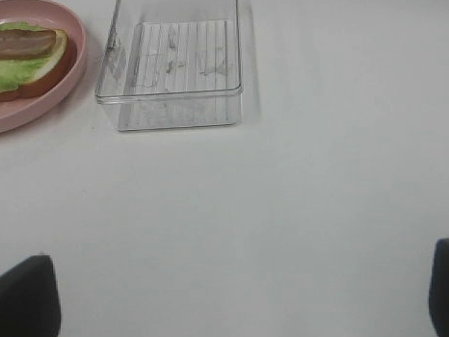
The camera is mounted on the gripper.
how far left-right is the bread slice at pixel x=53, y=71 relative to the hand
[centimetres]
Left 17.7 cm.
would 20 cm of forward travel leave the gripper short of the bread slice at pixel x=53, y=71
Yes.
